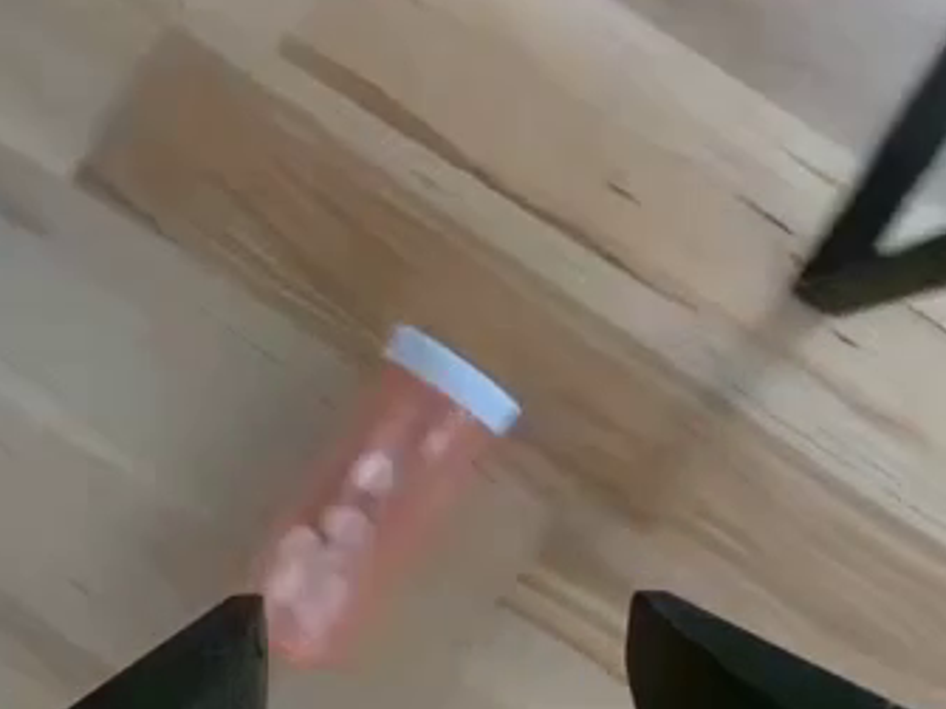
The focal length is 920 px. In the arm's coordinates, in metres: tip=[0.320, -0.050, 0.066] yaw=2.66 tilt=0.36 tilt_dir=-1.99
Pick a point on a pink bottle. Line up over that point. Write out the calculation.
Pink bottle: pixel (374, 501)
Going straight down, the gripper lands at: (437, 562)
Gap right in the image ≈ -0.013 m
Gap up in the image ≈ 0.012 m
Image right, in the arm's axes = (cos(yaw), sin(yaw)) = (cos(2.66), sin(2.66)) = (-0.886, 0.463)
Image up, in the arm's axes = (-sin(yaw), cos(yaw)) = (-0.463, -0.886)
Move = gap right * image right + gap up * image up = -0.013 * (-0.886, 0.463) + 0.012 * (-0.463, -0.886) = (0.006, -0.017) m
Target = tip + move = (0.320, -0.050) + (0.006, -0.017) = (0.326, -0.067) m
Distance to move = sqrt(0.006^2 + (-0.017)^2) = 0.018 m
Lined up before the move (within 0.02 m)? 0.018 < 0.02, so yes
